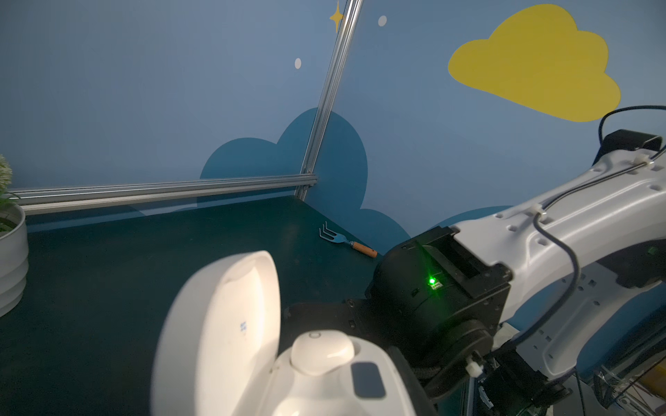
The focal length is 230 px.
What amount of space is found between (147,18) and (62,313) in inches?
17.64

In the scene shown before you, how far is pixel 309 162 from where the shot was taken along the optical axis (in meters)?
0.893

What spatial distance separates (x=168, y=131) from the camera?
49.5cm

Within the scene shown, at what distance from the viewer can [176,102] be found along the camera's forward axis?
48.1 centimetres

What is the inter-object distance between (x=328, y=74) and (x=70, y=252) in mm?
773

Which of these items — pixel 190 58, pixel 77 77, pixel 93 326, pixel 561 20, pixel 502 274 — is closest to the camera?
pixel 502 274

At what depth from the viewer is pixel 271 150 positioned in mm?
743

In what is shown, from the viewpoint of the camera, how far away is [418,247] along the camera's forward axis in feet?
0.581

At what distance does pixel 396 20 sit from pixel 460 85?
0.253 m

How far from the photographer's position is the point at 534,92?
54.4 centimetres

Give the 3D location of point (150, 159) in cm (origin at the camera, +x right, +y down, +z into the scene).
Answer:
(-37.5, -14.4, 49.4)

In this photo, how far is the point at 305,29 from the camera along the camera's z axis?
0.630 m

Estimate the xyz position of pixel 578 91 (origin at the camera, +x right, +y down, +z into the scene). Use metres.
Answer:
(0.543, -0.287, 0.509)

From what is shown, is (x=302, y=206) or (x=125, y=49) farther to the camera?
(x=302, y=206)

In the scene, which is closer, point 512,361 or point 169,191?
point 512,361

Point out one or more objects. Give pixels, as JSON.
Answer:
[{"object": "white charging case", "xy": [278, 381]}]

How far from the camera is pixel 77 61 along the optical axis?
0.359m

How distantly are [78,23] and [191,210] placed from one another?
354mm
